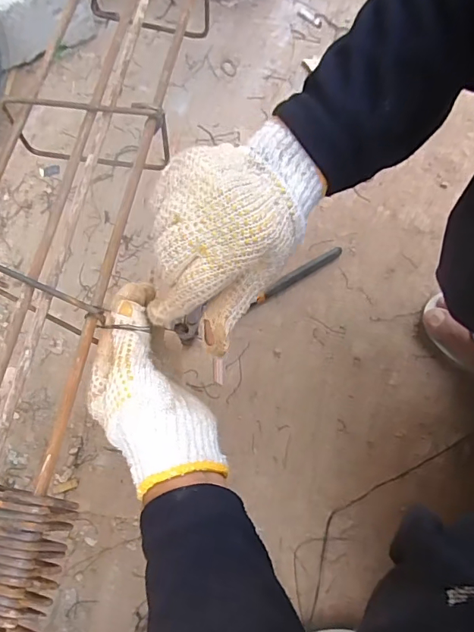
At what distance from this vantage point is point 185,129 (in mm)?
661

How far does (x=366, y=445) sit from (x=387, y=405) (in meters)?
0.053

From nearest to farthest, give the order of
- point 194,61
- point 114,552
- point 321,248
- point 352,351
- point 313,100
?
point 313,100 < point 114,552 < point 352,351 < point 321,248 < point 194,61

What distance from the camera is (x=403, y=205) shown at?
612mm

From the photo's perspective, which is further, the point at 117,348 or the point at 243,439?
the point at 243,439

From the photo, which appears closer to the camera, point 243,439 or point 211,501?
point 211,501

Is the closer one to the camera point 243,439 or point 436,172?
point 243,439

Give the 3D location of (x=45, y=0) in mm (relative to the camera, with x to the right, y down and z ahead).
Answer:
(-268, -426, 652)

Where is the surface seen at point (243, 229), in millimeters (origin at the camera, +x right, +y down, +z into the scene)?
(1, -45, 259)

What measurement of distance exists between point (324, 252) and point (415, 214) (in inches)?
4.77

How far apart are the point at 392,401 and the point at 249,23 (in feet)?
1.974

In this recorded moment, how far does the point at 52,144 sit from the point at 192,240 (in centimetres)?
50.4

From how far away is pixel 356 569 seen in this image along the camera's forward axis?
44.5 centimetres

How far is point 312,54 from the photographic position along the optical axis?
715mm

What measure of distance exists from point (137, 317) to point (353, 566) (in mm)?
339

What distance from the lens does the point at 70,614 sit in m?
0.412

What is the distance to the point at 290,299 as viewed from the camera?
564 millimetres

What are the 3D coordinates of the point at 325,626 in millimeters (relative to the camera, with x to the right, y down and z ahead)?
(82, 297, 416)

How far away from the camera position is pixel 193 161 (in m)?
0.273

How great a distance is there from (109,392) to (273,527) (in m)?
0.271

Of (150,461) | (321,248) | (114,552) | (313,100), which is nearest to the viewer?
(150,461)

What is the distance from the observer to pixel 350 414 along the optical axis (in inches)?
20.11

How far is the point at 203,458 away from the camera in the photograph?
0.275 metres
